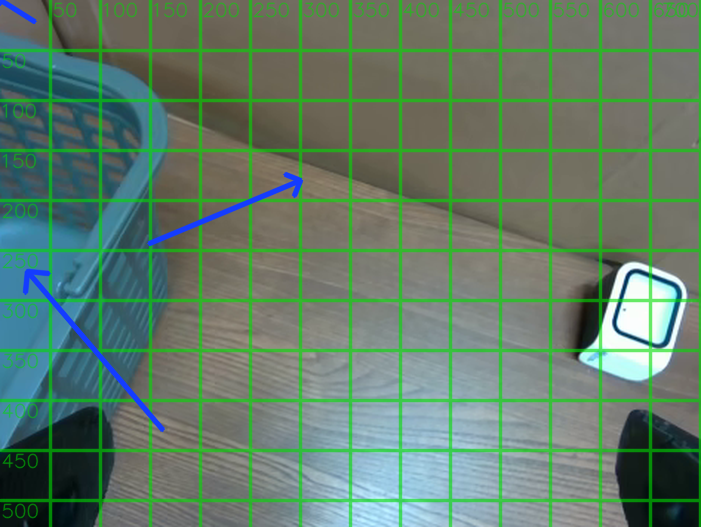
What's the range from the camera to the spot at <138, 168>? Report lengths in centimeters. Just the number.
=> 33.0
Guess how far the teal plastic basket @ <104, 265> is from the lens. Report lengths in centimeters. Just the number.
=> 30.8
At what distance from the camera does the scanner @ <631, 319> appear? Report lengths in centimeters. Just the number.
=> 56.6
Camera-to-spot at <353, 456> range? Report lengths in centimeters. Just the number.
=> 53.0
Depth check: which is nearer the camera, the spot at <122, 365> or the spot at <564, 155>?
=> spot at <122, 365>
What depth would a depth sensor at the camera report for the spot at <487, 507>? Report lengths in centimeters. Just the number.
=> 52.3
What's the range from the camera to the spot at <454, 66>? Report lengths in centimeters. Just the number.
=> 50.3
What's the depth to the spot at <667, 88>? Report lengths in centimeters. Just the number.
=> 44.6
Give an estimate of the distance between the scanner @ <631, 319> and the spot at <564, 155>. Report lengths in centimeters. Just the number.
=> 21.3
